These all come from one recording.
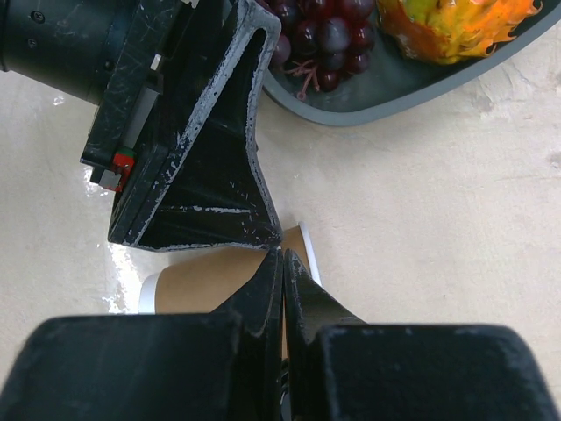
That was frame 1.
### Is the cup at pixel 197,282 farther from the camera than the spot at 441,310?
No

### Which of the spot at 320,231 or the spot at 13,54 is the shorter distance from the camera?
The spot at 13,54, it seems.

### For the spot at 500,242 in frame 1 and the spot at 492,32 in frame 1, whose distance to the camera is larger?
The spot at 500,242 in frame 1, it's more distant.

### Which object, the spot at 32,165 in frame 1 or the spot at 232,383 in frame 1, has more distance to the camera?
The spot at 32,165 in frame 1 is the farther one.

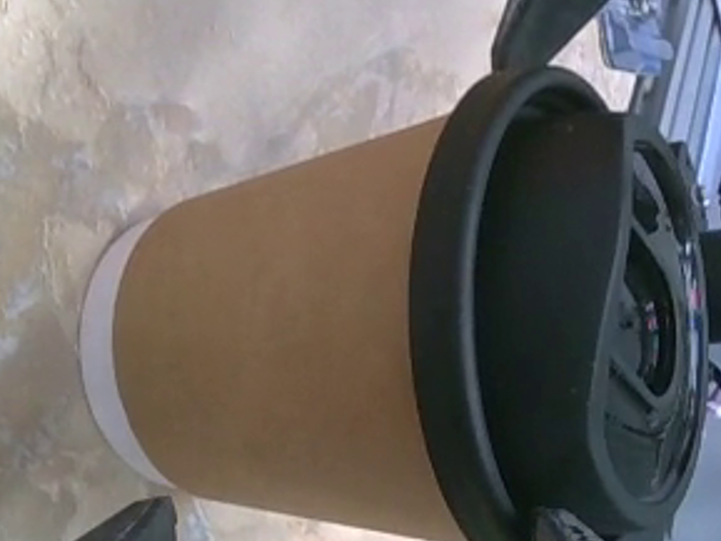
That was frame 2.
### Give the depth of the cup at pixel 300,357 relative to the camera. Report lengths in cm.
The cup at pixel 300,357 sits about 15.9 centimetres away.

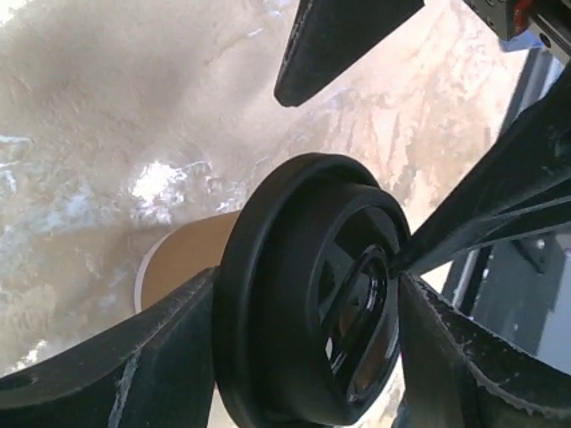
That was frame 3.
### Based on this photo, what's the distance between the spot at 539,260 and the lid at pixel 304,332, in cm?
approx 40.3 centimetres

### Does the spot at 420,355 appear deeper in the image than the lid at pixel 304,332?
No

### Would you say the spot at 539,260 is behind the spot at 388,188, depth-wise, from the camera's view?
Yes

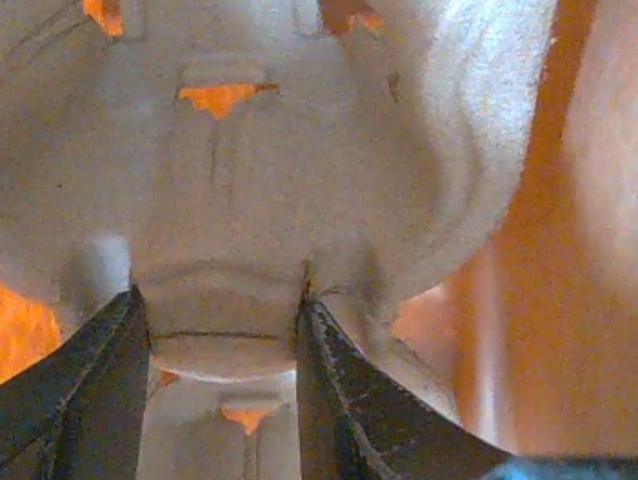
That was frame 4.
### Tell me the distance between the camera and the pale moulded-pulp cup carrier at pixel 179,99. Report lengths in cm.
Maybe 14.1 centimetres.

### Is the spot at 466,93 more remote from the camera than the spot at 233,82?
No

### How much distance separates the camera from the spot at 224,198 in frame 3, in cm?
I'd say 26.3 centimetres.

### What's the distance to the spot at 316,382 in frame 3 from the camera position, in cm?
Maybe 13.1 centimetres.

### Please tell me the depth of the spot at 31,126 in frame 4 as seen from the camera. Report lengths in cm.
About 12.4 centimetres.

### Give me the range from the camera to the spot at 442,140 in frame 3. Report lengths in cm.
Somewhere near 38.7 centimetres.

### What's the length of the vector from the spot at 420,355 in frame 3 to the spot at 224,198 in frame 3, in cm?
I'd say 17.1 centimetres.

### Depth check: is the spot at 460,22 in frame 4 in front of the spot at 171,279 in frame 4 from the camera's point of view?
Yes

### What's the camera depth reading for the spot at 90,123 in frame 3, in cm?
Roughly 22.3 centimetres from the viewpoint.

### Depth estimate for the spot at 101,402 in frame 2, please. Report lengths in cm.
That's 19.7 centimetres.

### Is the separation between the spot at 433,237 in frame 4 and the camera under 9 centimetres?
No

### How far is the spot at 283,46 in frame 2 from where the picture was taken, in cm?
Its depth is about 26.7 centimetres.

